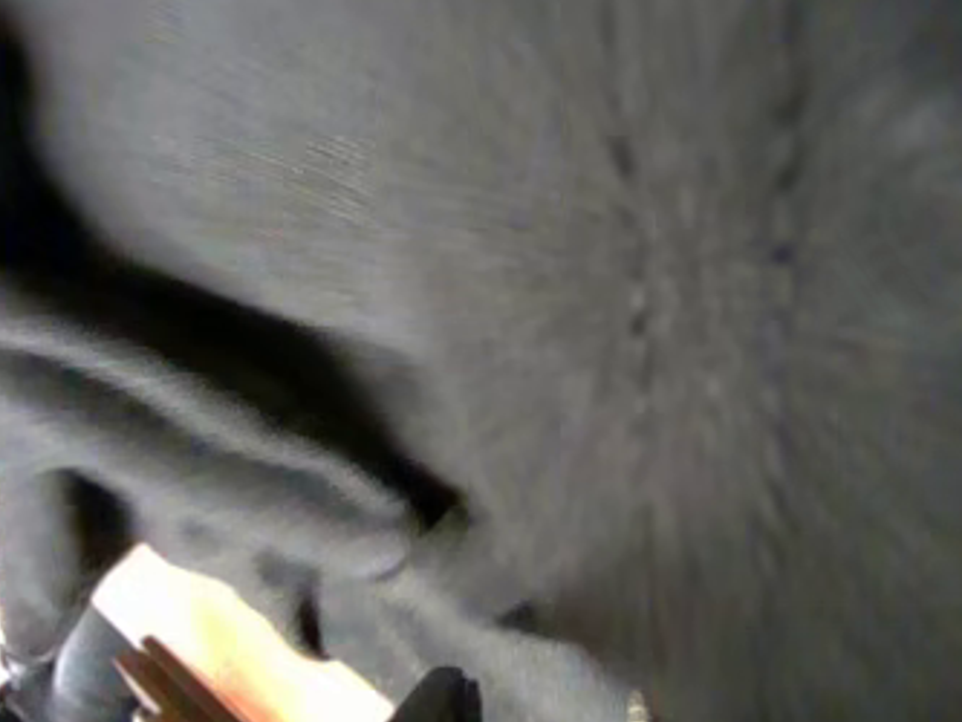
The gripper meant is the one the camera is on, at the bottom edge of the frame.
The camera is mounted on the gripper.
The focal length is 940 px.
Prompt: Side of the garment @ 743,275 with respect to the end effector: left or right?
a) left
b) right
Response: b) right

